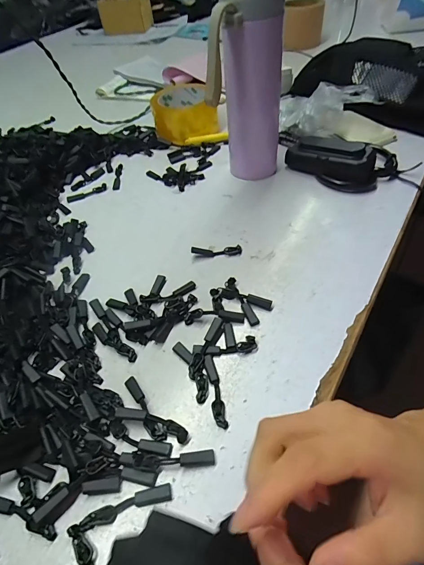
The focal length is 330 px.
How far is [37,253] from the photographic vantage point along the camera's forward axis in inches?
14.50

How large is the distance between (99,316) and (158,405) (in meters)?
0.105

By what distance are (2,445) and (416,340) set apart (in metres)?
0.687

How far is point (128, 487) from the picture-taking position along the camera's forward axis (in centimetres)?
22.6

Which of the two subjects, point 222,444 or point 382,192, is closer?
point 222,444

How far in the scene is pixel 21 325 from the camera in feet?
1.006

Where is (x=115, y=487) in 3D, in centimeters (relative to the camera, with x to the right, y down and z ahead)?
(-6.5, 13.8, 22.4)

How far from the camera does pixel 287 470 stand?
151 mm

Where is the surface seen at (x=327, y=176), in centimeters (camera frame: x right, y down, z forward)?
(14.3, -13.2, 41.4)

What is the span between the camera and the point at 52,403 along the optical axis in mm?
255

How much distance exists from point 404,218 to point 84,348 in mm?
361

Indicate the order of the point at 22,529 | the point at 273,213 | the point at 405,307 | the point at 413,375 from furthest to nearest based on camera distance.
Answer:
1. the point at 413,375
2. the point at 405,307
3. the point at 273,213
4. the point at 22,529

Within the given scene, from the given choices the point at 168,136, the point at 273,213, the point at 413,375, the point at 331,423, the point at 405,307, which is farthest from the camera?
the point at 413,375

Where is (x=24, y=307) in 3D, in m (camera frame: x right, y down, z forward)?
(-0.182, 0.024, 0.322)

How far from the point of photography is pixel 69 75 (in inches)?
41.55

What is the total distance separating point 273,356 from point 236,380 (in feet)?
0.122

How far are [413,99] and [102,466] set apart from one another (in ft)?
1.882

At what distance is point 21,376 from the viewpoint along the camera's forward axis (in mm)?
272

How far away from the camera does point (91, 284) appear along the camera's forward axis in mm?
349

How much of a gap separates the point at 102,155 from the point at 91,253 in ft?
0.682

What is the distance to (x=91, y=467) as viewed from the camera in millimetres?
229

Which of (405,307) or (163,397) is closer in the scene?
(163,397)

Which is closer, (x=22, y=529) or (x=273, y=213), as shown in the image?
(x=22, y=529)
